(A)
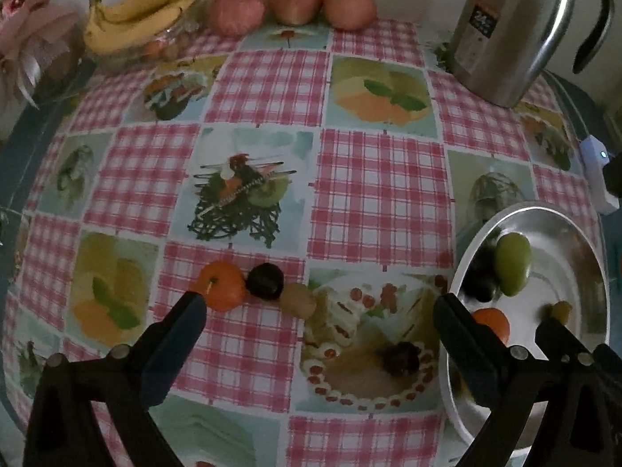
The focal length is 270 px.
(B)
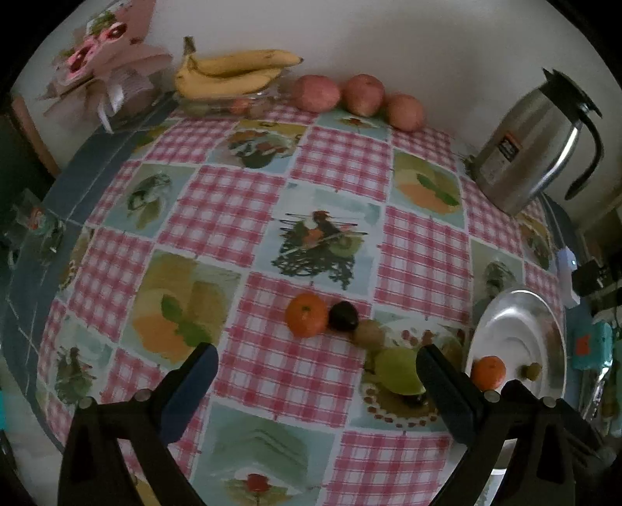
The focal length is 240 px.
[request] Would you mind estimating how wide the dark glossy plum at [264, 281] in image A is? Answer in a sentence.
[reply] Side to side, the width of the dark glossy plum at [264, 281] in image A is about 2.7 cm.
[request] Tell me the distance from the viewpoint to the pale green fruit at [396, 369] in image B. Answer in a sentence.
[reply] The pale green fruit at [396, 369] in image B has a depth from the camera of 17.2 cm.
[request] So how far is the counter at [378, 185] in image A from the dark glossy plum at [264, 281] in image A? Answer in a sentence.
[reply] The distance separating the counter at [378, 185] in image A and the dark glossy plum at [264, 281] in image A is roughly 12.4 cm.
